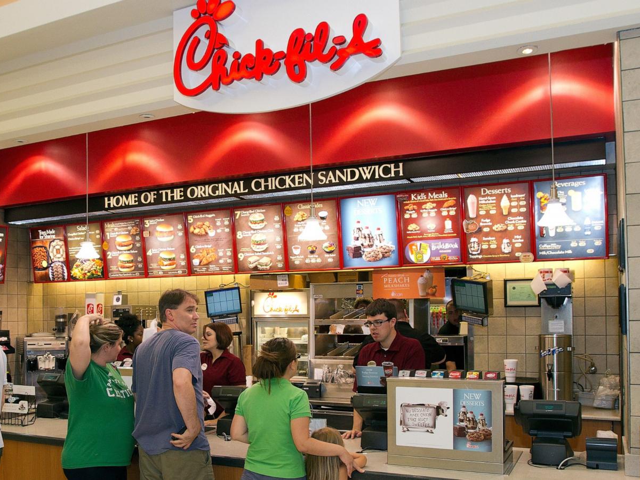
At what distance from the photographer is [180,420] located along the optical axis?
10.3 ft

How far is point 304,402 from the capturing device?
2.91 metres

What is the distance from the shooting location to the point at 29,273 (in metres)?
7.86

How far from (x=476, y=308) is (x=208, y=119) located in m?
2.97

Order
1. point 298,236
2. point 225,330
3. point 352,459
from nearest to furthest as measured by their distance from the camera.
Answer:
1. point 352,459
2. point 225,330
3. point 298,236

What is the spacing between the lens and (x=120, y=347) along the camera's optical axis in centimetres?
333

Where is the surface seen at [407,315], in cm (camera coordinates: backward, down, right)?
(-603, 70, 81)

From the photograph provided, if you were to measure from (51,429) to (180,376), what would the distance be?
70.4 inches

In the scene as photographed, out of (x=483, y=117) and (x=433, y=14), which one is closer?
(x=433, y=14)

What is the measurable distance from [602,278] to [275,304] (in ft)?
10.1

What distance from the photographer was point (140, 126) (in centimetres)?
638

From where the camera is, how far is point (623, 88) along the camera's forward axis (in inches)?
125

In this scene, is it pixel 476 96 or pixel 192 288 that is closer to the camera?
pixel 476 96

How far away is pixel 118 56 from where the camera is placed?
13.9 ft

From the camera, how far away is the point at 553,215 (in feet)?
12.9

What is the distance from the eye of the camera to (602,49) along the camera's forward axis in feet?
15.2

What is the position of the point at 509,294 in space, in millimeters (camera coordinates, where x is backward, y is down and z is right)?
(-5692, 474, 1660)

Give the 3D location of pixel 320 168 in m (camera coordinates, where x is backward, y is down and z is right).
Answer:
(-5.69, -0.63, 0.00)

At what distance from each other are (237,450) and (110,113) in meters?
2.33

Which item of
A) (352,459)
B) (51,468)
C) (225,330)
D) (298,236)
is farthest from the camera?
(298,236)

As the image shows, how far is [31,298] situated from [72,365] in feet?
17.7

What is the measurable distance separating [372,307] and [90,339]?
6.40 ft

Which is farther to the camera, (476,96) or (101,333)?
(476,96)
